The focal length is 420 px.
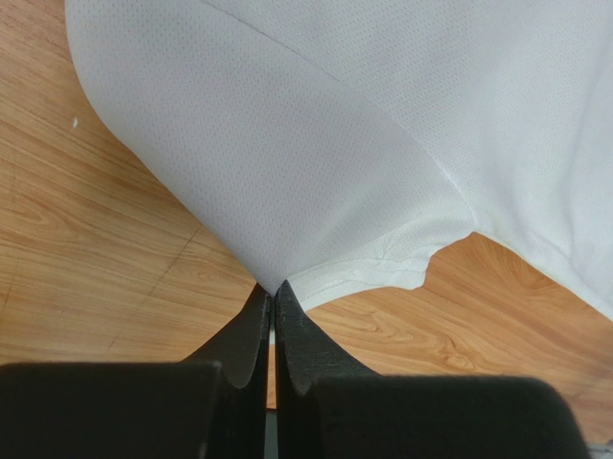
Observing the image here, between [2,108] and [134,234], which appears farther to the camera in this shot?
[134,234]

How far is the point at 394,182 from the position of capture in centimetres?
17.4

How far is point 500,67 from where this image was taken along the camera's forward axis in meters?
0.171

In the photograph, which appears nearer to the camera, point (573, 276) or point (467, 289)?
point (467, 289)

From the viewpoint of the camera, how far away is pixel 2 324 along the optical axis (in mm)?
151

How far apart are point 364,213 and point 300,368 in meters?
0.107

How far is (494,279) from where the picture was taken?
0.871 ft

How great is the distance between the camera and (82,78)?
11.4 centimetres

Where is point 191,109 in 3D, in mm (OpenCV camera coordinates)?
(-36, -37, 126)

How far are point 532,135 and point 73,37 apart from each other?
0.191m

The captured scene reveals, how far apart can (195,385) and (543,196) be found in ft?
0.779

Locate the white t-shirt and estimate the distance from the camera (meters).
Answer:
(398, 143), 0.171 meters

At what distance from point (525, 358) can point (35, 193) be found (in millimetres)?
376

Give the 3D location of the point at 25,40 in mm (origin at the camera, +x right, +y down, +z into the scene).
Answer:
(-75, -51, 105)

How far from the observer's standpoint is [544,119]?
0.197 metres

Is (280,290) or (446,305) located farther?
(446,305)

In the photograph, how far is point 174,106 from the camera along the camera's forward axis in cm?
12.4

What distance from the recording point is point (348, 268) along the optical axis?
0.612 ft
